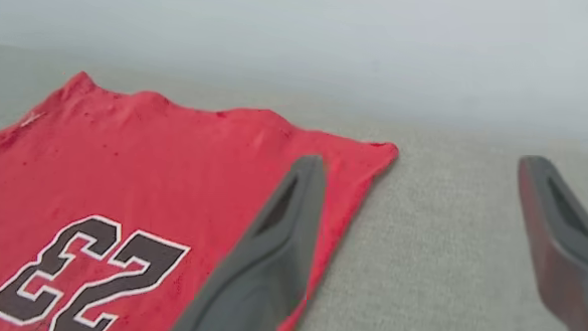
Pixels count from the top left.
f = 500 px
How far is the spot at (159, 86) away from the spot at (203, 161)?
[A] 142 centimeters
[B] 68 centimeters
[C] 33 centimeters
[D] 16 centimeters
D
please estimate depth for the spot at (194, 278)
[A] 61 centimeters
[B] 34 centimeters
B
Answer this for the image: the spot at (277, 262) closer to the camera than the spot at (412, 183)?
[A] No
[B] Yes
B
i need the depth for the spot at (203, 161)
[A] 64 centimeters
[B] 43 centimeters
B
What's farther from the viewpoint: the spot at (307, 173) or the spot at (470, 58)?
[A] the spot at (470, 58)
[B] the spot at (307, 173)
A
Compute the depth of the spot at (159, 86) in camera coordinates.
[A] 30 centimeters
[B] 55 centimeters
B
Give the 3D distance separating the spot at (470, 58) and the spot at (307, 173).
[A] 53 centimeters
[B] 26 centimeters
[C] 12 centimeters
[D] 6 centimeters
A
